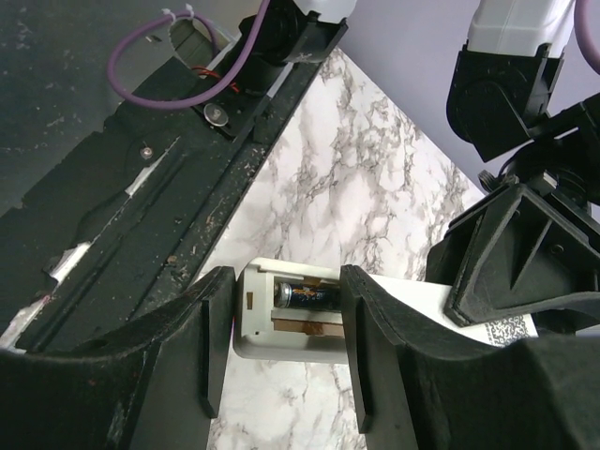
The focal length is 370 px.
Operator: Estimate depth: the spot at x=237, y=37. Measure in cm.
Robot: 50.7
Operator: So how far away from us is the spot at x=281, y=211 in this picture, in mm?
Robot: 448
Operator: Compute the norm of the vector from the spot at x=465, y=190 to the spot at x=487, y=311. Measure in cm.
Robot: 64.5
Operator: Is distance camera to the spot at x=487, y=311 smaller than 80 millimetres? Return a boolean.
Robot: False
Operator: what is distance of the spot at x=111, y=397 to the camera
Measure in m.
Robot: 0.053
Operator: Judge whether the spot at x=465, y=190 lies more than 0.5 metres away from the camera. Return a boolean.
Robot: True
